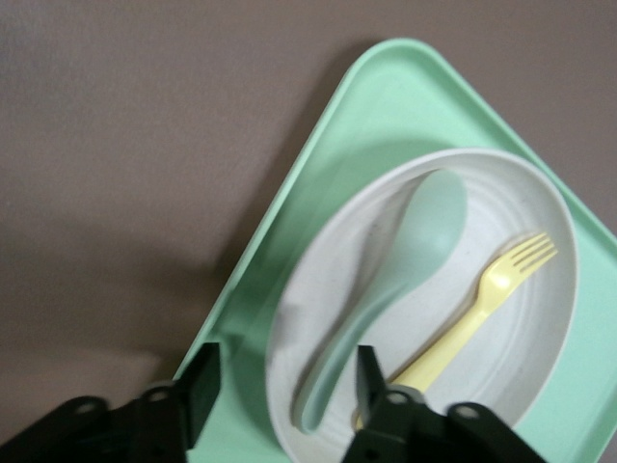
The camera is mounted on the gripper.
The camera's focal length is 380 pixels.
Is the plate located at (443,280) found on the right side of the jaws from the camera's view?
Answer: Yes.
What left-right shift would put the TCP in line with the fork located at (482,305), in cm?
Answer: Right 11.0 cm.
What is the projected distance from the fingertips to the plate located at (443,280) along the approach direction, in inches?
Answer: 1.8 in.
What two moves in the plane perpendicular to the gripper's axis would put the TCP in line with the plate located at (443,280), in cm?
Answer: Right 8.4 cm, then up 3.4 cm.
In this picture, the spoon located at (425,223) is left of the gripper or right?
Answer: Right.
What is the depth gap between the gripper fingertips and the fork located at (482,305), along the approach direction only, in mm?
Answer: 54 mm.
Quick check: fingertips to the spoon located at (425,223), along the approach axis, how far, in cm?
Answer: 1.5 cm.
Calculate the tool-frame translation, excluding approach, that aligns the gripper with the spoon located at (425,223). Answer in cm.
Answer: Right 6.3 cm, then up 6.7 cm.
